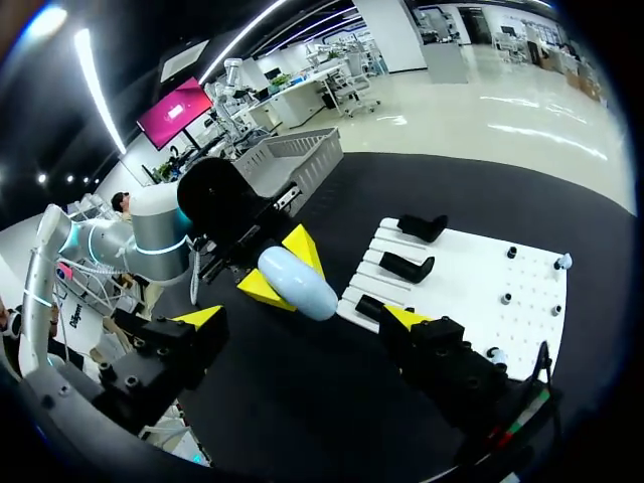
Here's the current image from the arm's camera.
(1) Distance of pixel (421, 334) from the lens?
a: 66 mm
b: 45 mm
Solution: a
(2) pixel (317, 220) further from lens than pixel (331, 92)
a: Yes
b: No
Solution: b
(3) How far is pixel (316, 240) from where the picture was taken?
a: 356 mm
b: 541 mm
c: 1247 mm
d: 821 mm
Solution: a
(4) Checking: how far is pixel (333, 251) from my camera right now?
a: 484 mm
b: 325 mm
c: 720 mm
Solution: b
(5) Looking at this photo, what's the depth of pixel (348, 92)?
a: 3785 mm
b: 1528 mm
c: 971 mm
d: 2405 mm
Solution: d
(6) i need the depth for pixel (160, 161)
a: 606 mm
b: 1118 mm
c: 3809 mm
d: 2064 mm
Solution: c
